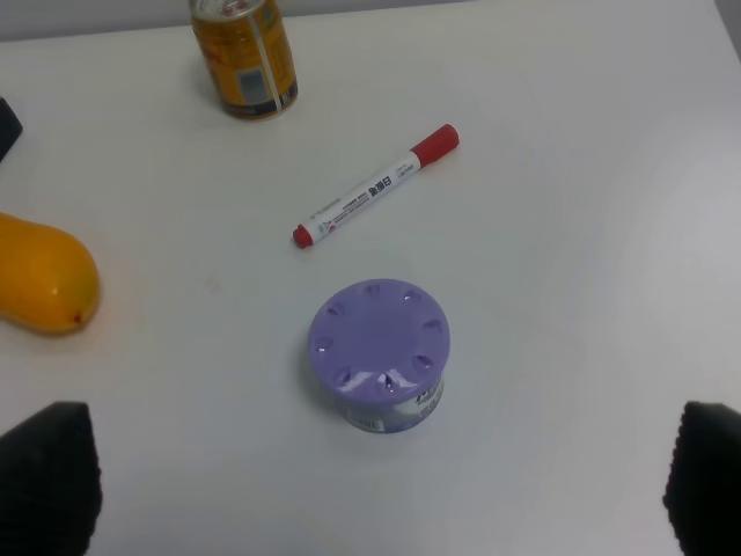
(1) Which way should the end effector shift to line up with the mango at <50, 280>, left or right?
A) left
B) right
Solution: A
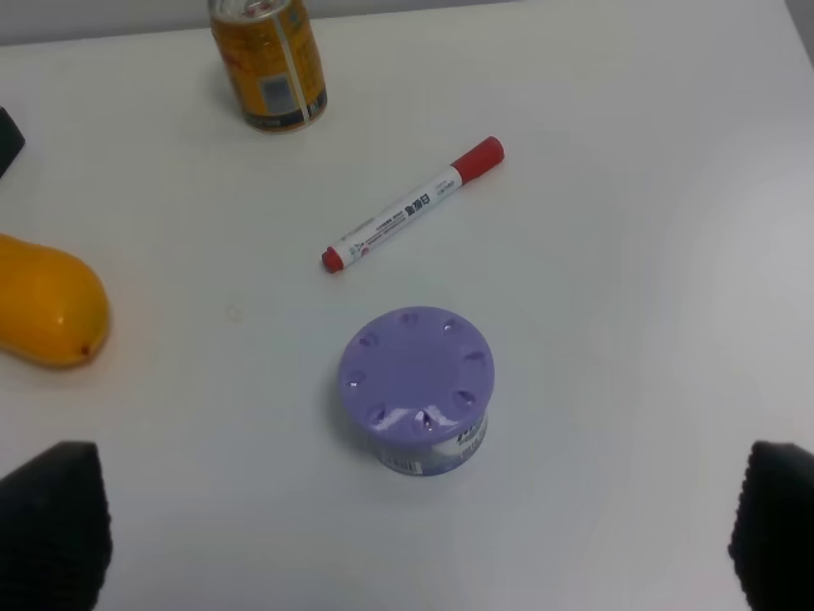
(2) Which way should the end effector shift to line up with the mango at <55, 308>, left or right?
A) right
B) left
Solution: B
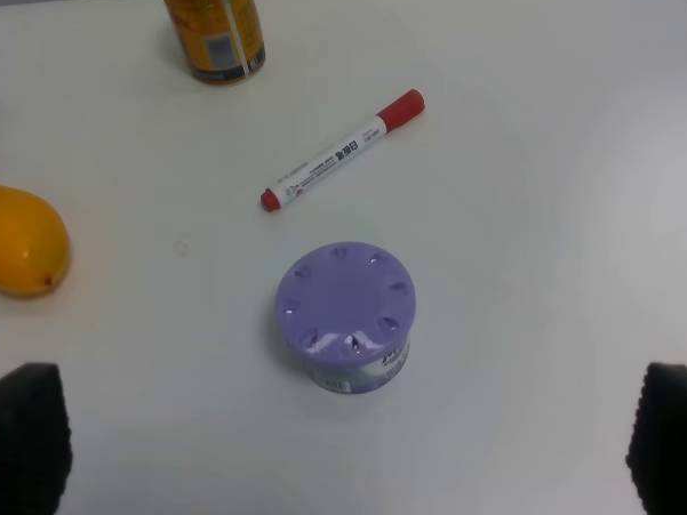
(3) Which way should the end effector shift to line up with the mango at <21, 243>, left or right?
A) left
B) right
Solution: A
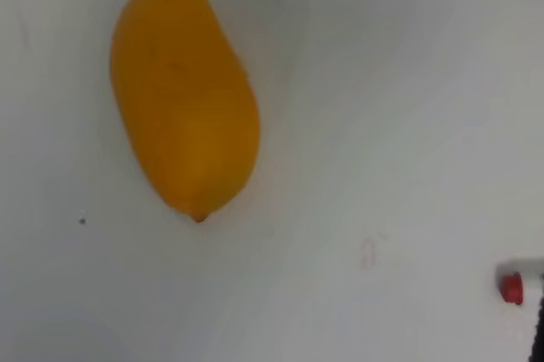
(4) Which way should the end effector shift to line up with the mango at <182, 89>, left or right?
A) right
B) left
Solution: B
